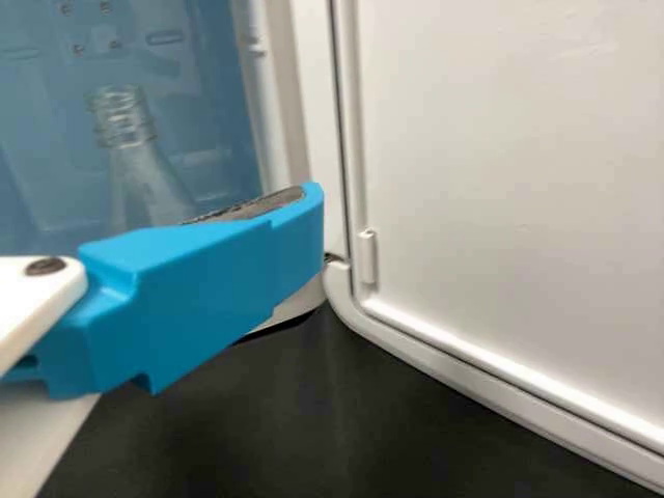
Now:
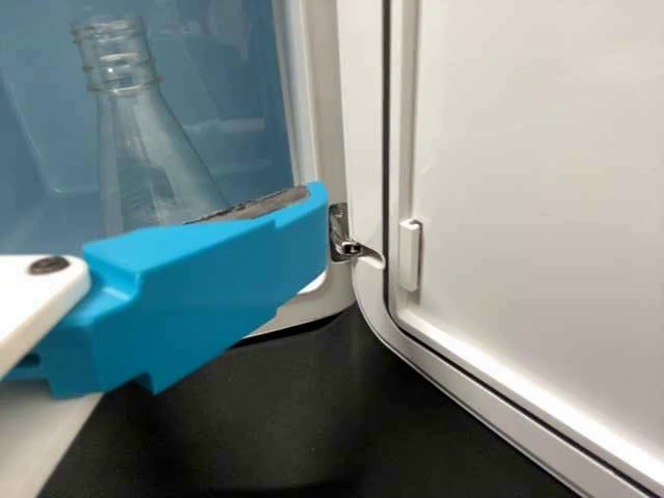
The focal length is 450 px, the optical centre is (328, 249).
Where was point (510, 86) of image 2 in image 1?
[422, 138]
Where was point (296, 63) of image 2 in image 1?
[267, 118]
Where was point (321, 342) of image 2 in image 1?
[302, 335]
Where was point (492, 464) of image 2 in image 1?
[438, 404]
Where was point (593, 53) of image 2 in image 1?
[467, 118]
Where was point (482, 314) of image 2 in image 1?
[422, 295]
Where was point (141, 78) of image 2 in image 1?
[142, 135]
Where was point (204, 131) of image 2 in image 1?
[180, 167]
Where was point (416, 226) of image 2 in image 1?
[370, 235]
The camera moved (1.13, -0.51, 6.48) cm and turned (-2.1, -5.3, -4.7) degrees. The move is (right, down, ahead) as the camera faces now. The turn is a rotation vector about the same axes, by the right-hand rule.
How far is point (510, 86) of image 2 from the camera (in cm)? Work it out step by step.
In image 1: (422, 138)
Lens distortion: small
With the camera's turn undone = (422, 138) rotated by (2.1, 5.3, 4.7) degrees = (477, 127)
Shift in y = 127 - 86 = 41 px
Pixels from centre = 127 - 249 = -122 px
Depth = (focal length * move down - pixels from centre * move ahead) / shift = (450 * (-0.51) - (-122) * 6.48) / 41 = (-229.5 - (-790.56)) / 41 = 561.06 / 41 = 13.7 cm
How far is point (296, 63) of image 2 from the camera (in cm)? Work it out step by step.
In image 1: (267, 118)
Lens distortion: small
With the camera's turn undone = (267, 118) rotated by (2.1, 5.3, 4.7) degrees = (320, 98)
Shift in y = 98 - 63 = 35 px
Pixels from centre = 98 - 249 = -151 px
Depth = (focal length * move down - pixels from centre * move ahead) / shift = (450 * (-0.51) - (-151) * 6.48) / 35 = (-229.5 - (-978.48)) / 35 = 748.98 / 35 = 21.4 cm
